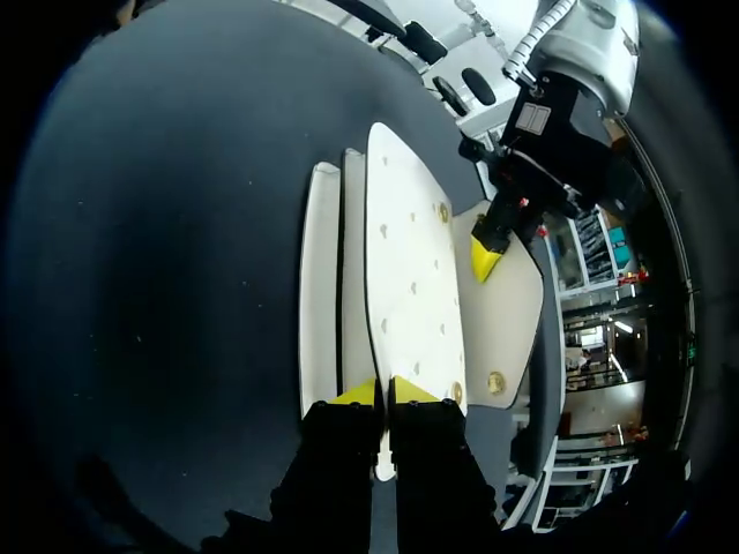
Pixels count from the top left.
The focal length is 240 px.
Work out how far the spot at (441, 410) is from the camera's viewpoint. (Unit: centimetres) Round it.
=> 8 cm
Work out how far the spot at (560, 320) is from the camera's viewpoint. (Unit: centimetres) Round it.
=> 132 cm
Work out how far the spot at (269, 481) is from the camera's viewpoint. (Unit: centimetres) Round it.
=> 10 cm
